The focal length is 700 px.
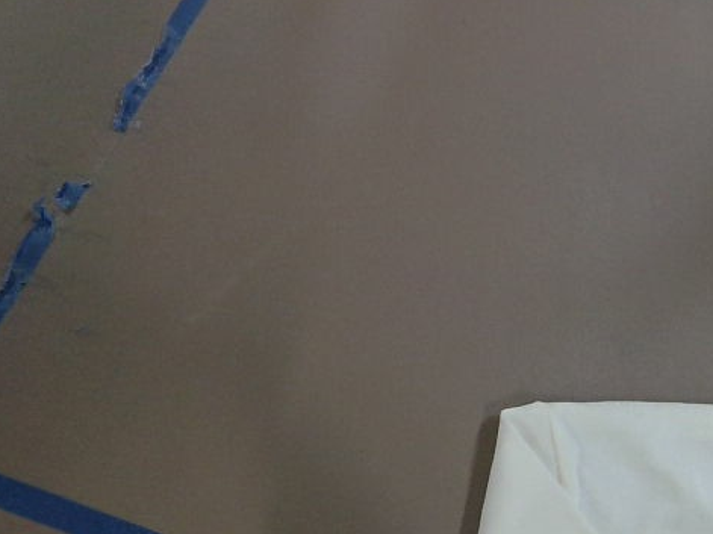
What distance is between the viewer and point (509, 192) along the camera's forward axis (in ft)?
1.100

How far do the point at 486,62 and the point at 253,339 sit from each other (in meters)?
0.192

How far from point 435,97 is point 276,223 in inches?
4.23

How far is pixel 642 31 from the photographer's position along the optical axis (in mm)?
399

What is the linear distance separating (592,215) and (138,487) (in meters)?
0.236

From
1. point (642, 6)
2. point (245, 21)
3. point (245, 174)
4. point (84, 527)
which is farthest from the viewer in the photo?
point (642, 6)

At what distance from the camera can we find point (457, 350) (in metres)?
0.296

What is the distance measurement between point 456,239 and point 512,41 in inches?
4.98

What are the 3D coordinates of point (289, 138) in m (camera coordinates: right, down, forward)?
(-0.030, -0.058, 0.321)

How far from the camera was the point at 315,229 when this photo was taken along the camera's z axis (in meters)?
0.306

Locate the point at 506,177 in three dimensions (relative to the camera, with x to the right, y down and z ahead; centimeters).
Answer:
(7.2, -4.3, 33.8)

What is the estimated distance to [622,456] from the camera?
11.46 inches

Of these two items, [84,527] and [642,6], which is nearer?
[84,527]

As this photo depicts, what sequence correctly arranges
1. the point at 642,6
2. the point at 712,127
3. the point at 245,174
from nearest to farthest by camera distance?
1. the point at 245,174
2. the point at 712,127
3. the point at 642,6

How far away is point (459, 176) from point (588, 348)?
0.100m

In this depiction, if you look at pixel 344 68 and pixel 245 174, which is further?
pixel 344 68

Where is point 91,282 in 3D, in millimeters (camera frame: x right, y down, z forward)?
(-101, 6, 277)

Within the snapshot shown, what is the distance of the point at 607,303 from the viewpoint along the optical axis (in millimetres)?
322

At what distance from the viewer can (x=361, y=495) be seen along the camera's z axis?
26.4 centimetres

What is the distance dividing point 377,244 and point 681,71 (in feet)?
0.720

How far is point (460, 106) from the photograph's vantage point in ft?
1.148

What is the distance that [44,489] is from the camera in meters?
0.244

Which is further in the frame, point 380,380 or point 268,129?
point 268,129
